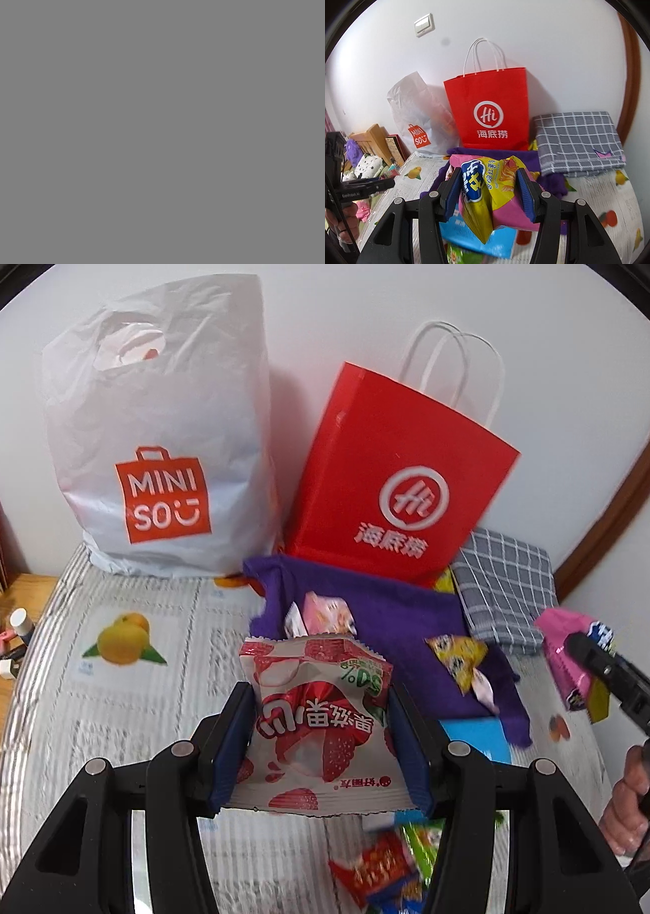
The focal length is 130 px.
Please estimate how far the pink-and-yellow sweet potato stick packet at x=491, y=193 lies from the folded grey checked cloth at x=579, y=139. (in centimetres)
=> Roughly 38.2 cm in a straight line.
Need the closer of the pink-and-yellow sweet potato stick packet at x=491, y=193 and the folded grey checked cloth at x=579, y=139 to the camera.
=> The pink-and-yellow sweet potato stick packet is the nearer one.
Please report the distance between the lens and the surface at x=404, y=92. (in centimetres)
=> That's 29.4 cm.
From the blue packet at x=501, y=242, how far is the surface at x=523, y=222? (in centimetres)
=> Close to 13.4 cm.
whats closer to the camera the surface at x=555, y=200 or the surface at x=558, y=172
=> I'd say the surface at x=555, y=200.
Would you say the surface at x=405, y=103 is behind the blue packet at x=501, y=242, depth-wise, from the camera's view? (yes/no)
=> yes
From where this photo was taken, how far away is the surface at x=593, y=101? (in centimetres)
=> I'd estimate 34.3 cm.
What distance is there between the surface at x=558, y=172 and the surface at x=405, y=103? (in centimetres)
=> It's about 47.8 cm.
